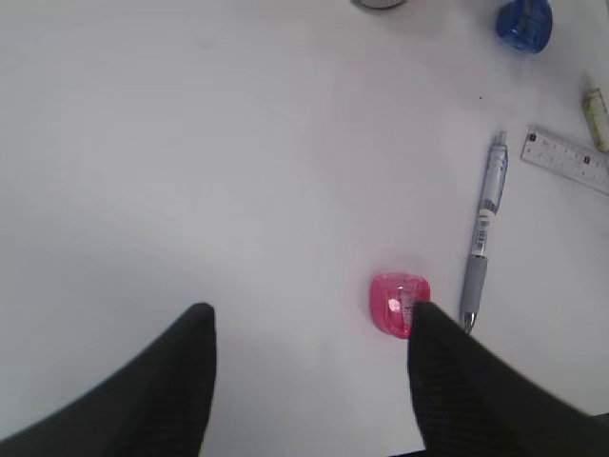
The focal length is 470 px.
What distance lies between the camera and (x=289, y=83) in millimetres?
305

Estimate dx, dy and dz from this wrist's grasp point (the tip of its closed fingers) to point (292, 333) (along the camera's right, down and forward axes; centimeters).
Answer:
(-1.0, 4.4, 17.4)

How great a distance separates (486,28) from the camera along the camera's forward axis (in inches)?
13.98

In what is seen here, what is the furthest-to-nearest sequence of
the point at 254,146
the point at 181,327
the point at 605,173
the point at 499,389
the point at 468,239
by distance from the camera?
1. the point at 605,173
2. the point at 468,239
3. the point at 254,146
4. the point at 181,327
5. the point at 499,389

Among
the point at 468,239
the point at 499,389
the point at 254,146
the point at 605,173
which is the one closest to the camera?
the point at 499,389

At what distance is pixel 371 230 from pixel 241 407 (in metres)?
0.138

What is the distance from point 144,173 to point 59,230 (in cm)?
5.4

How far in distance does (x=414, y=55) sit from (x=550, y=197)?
152 millimetres

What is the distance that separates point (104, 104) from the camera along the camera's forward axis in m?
0.270

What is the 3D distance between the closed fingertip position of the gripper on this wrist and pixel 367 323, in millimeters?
198

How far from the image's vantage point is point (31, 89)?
0.259 meters

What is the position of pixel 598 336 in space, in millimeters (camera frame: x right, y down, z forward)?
(229, 96, 368)

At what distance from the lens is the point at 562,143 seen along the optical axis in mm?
366

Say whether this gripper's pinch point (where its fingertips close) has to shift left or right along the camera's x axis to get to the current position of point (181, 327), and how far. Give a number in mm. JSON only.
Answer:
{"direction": "left", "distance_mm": 29}

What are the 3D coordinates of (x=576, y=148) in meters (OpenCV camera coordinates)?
(0.211, -0.051, 0.368)

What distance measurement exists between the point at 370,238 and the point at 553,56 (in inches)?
8.44

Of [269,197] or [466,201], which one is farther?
[466,201]

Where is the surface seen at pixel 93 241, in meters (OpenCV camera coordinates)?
(-0.118, 0.016, 0.264)

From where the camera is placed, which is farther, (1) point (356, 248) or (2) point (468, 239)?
(2) point (468, 239)

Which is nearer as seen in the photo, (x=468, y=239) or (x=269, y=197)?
(x=269, y=197)

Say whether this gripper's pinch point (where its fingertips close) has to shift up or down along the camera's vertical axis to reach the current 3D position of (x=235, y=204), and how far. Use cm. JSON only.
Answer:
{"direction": "up", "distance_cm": 3.7}

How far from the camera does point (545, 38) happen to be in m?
0.351

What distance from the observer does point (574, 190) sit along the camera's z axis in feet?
1.214

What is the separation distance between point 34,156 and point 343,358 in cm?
21.8

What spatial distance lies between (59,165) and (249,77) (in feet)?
0.401

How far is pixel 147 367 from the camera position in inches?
3.40

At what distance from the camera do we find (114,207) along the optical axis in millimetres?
268
